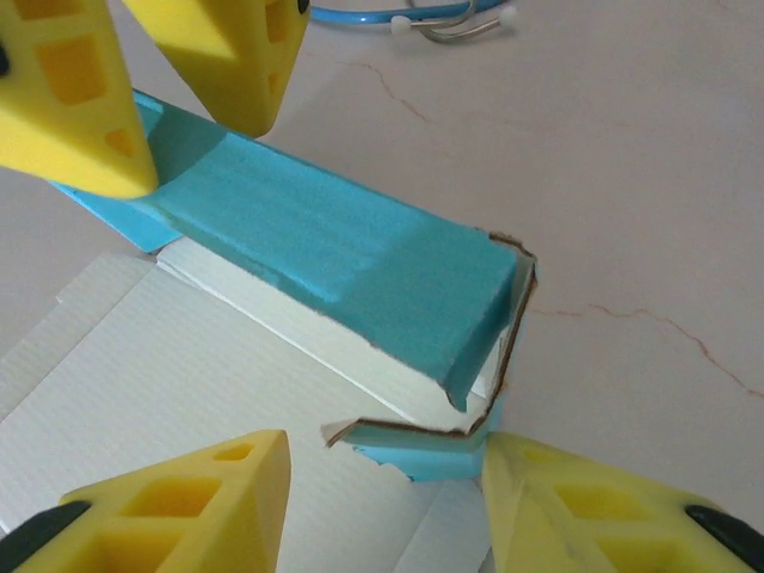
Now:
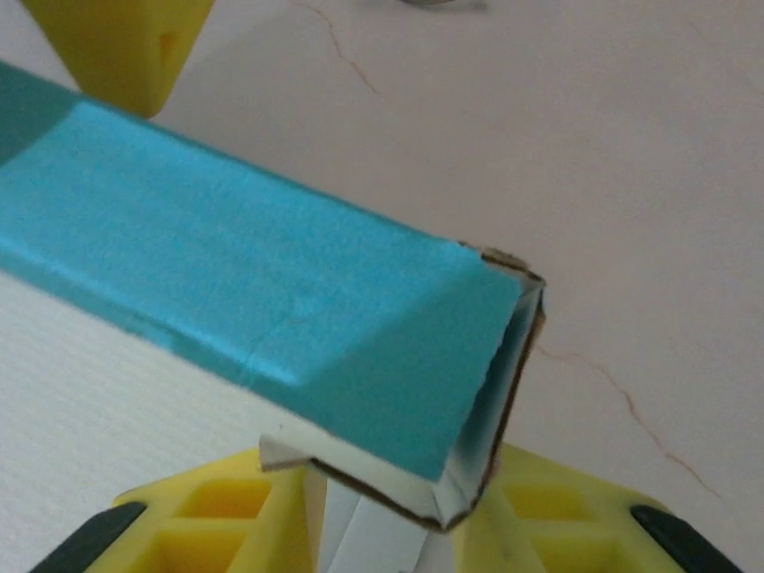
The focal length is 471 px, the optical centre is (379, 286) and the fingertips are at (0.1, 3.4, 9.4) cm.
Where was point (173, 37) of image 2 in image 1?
[276, 75]
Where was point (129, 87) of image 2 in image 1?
[250, 116]
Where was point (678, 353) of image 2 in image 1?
[749, 299]
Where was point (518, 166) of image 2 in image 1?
[562, 158]
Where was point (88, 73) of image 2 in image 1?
[223, 112]
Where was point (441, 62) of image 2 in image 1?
[479, 85]
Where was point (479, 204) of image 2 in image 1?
[528, 195]
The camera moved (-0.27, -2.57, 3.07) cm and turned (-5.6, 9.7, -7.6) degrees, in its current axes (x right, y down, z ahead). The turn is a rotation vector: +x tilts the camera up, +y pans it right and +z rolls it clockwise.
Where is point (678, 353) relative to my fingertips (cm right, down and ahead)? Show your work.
In image 1: (749, 299)
Lens distortion: small
With the camera's turn undone = (749, 299) rotated by (5.6, -9.7, 7.6) degrees = (632, 293)
Disparity in y = 293 - 353 = -60 px
Pixels from centre = 293 - 286 = 7 px
Depth = (focal length * move down - pixels from centre * move ahead) / disparity = (471 * (-2.57) - 7 * 3.07) / (-60) = (-1210.47 - 21.49) / (-60) = -1231.96 / (-60) = 20.5 cm
Right of the camera: about 13.2 cm
Down from the camera: about 3.0 cm
Offset = (right, down, depth) - fingertips = (13.2, 3.0, 20.5) - (0.1, 3.4, 9.4) = (13.1, -0.4, 11.1) cm
Between the fingers? no
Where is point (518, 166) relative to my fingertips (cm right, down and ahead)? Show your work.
In image 1: (562, 158)
Lens distortion: small
With the camera's turn undone = (562, 158) rotated by (5.6, -9.7, 7.6) degrees = (497, 135)
Disparity in y = 135 - 166 = -31 px
Pixels from centre = 135 - 286 = -151 px
Depth = (focal length * move down - pixels from centre * move ahead) / disparity = (471 * (-2.57) - (-151) * 3.07) / (-31) = (-1210.47 - (-463.57)) / (-31) = -746.9 / (-31) = 24.1 cm
Right of the camera = (x - centre x) * depth / focal length = (518 - 379) * 24.1 / 471 = 7.1 cm
Down from the camera = (y - centre y) * depth / focal length = (166 - 286) * 24.1 / 471 = -6.1 cm
Offset = (right, down, depth) - fingertips = (7.1, -6.1, 24.1) - (0.1, 3.4, 9.4) = (7.0, -9.5, 14.7) cm
Between the fingers? no
